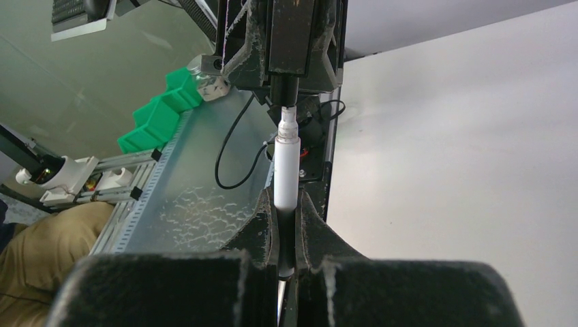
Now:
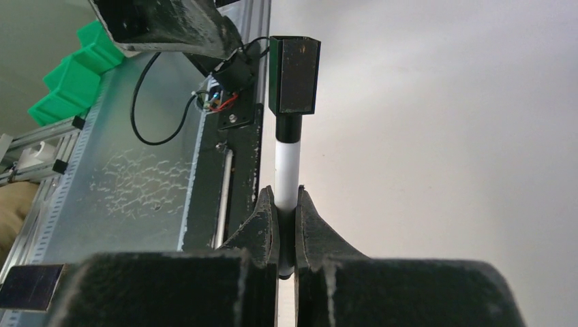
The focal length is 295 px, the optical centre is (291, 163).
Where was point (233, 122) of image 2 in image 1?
[302, 176]
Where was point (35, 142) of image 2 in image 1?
[116, 166]
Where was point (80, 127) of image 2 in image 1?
[157, 159]
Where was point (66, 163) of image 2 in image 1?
[141, 191]
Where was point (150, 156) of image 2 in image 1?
[219, 196]
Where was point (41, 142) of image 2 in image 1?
[122, 167]
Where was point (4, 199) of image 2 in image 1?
[85, 215]
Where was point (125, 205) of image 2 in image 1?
[191, 240]
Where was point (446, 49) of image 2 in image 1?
[524, 133]
